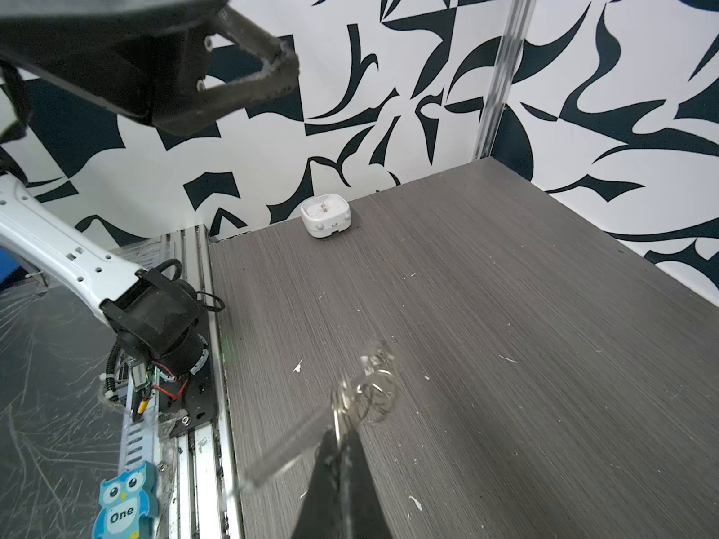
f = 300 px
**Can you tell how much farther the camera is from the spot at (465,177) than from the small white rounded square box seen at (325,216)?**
About 6.1 inches.

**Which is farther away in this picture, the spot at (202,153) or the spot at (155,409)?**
The spot at (202,153).

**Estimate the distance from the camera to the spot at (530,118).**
About 27.8 inches.

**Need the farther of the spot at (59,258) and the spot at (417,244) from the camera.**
The spot at (417,244).

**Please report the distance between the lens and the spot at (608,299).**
About 19.6 inches.

